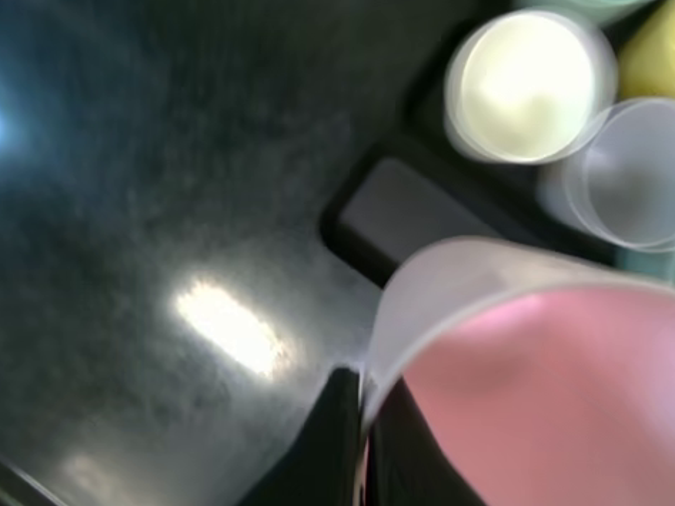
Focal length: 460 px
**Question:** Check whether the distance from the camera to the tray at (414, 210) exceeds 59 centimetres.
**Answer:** No.

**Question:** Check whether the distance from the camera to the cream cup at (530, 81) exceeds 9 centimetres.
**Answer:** Yes.

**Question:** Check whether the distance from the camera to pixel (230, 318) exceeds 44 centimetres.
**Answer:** No.

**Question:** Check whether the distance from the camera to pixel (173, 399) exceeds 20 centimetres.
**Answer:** Yes.

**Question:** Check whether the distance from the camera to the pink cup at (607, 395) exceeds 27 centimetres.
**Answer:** No.

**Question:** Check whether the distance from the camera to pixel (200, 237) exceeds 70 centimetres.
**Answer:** No.

